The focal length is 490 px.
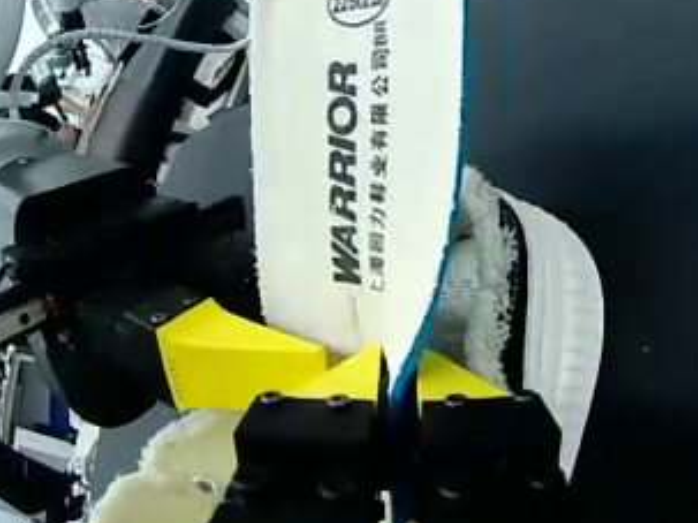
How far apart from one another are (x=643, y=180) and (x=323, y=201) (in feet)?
0.352

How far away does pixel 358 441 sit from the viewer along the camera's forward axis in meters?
0.076

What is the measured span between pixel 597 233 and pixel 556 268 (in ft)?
0.153

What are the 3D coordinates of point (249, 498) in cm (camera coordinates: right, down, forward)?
(-1.6, 3.8, 7.1)

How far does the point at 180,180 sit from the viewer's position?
53.5 centimetres

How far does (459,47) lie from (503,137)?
11.6cm

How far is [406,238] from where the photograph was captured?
9.9cm

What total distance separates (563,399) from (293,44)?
11.1cm

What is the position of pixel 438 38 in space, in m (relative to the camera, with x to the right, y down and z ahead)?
(0.017, -0.044, 0.087)

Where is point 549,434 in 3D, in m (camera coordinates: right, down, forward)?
(0.034, 0.031, 0.076)

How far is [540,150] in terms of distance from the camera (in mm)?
176

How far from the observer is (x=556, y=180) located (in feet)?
0.547

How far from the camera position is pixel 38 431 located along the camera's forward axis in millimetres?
3244

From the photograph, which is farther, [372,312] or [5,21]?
[5,21]

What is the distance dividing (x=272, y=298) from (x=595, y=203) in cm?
11.1

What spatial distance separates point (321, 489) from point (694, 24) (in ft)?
0.613

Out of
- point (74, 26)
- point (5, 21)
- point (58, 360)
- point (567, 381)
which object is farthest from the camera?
point (74, 26)

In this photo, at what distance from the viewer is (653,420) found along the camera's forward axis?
119 millimetres

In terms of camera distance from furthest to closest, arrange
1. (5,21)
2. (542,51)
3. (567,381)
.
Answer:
1. (5,21)
2. (542,51)
3. (567,381)

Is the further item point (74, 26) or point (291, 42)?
point (74, 26)

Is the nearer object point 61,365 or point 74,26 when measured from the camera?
point 61,365

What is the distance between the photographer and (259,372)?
11.8cm

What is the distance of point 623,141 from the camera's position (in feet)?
0.485
